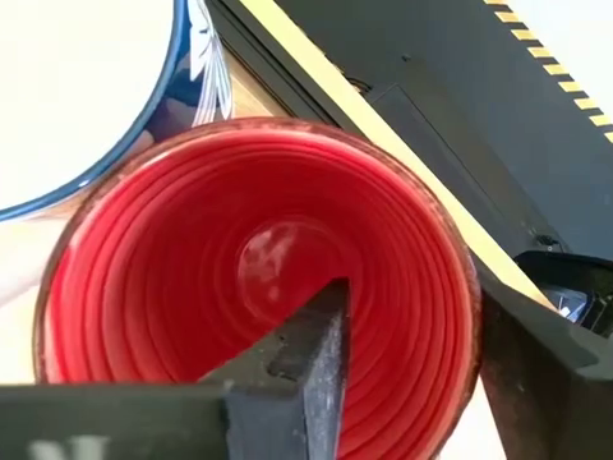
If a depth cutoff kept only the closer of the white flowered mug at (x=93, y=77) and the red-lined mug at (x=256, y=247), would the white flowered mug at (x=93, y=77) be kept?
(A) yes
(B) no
A
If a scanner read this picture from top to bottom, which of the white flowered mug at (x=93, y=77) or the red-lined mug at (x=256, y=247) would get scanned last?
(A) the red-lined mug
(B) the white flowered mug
A
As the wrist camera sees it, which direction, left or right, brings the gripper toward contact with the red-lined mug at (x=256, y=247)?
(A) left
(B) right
A
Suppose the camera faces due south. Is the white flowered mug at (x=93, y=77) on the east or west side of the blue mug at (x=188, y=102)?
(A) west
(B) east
B
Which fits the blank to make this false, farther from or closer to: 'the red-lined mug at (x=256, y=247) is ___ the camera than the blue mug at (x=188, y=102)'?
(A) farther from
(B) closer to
B
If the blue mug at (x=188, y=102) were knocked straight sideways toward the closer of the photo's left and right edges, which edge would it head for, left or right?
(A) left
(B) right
A
